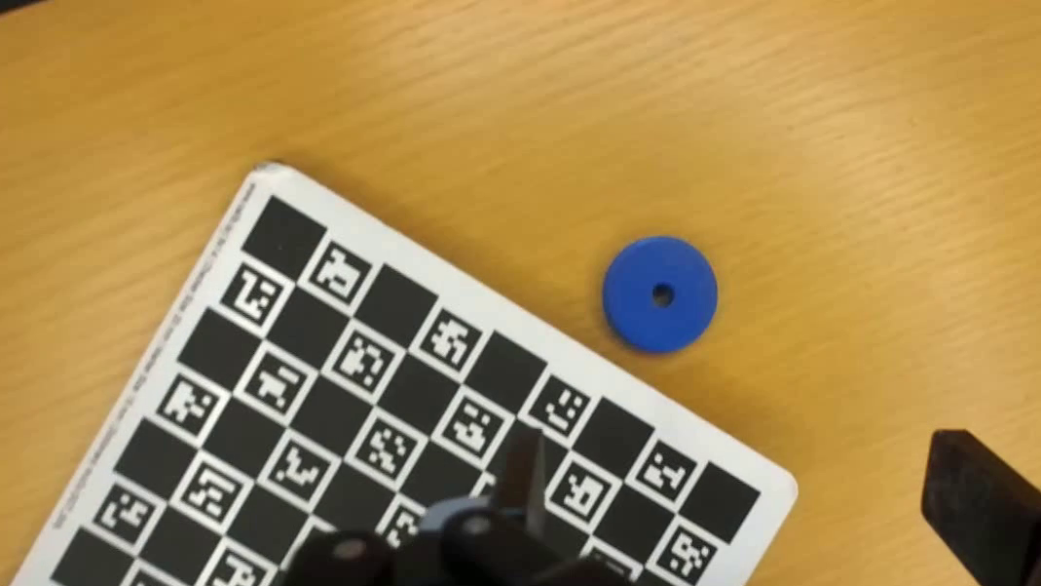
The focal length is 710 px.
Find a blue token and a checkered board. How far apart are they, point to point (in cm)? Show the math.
Blue token: at (658, 279), depth ≈ 23.1 cm
Checkered board: at (342, 376), depth ≈ 22.7 cm
Offset across the image ≈ 10.6 cm
Depth offset = 23.1 − 22.7 = 0.4 cm
Total distance = √(offset across the image² + depth offset²) = √(10.6² + 0.4²) = 10.6 cm
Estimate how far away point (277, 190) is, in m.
0.221
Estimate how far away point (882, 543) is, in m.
0.258
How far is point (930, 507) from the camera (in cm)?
15.8
